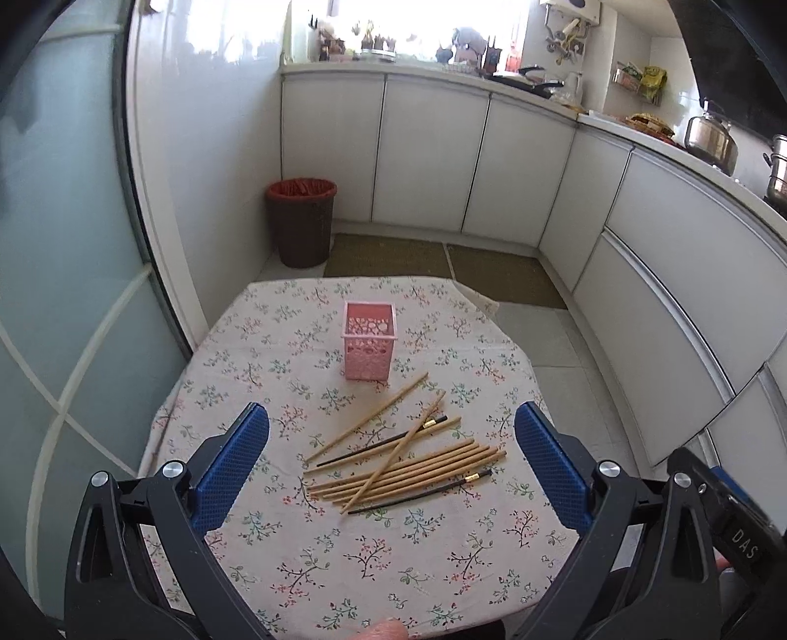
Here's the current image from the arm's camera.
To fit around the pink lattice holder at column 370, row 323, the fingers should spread 67 mm.
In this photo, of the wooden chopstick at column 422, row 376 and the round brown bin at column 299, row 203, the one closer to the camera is the wooden chopstick.
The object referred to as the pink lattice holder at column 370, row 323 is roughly 119 mm long.
